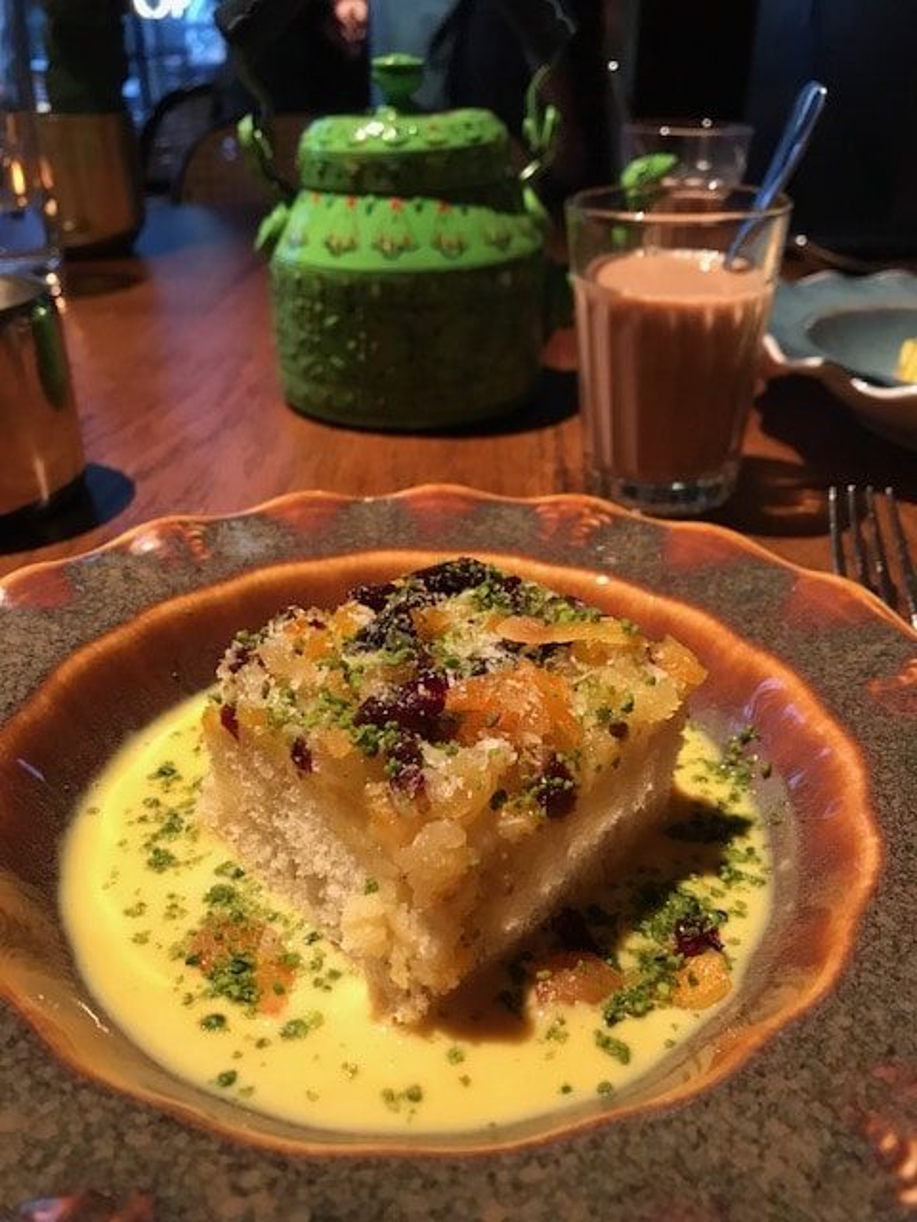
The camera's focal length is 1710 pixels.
The distance between the lens and the drinking glass at x=671, y=338 is 0.519 meters.
The green ornate teapot appears at a camera distance of 0.547 meters.
The z-distance from the camera to the metal spoon in glass at x=784, y=157 is 0.525 meters.
Out of point x=459, y=850 and point x=415, y=417, the one further from the camera is point x=415, y=417.
